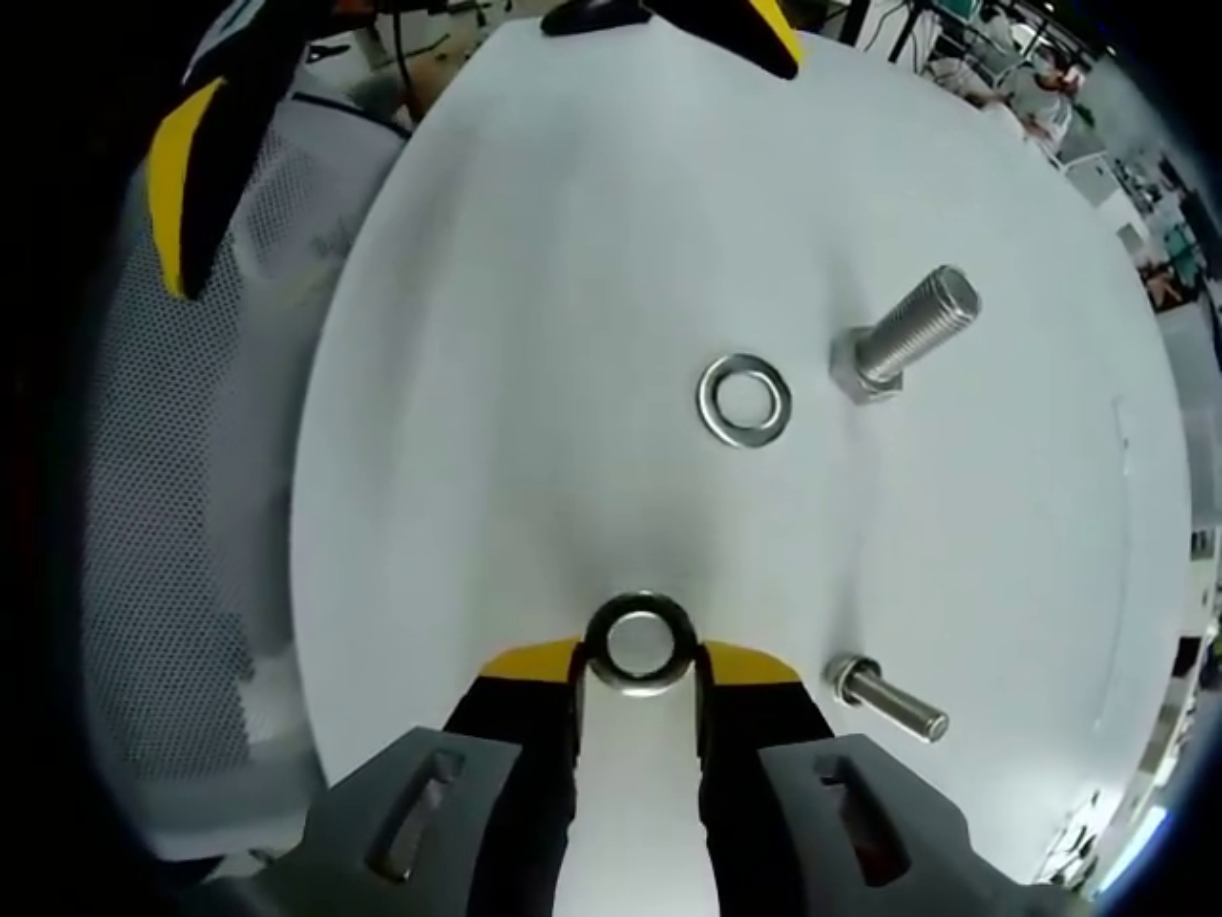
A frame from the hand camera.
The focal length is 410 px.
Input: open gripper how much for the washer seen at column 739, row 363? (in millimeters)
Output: 34 mm
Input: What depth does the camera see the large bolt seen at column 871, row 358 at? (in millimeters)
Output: 122 mm
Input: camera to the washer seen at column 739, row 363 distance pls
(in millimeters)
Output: 142 mm
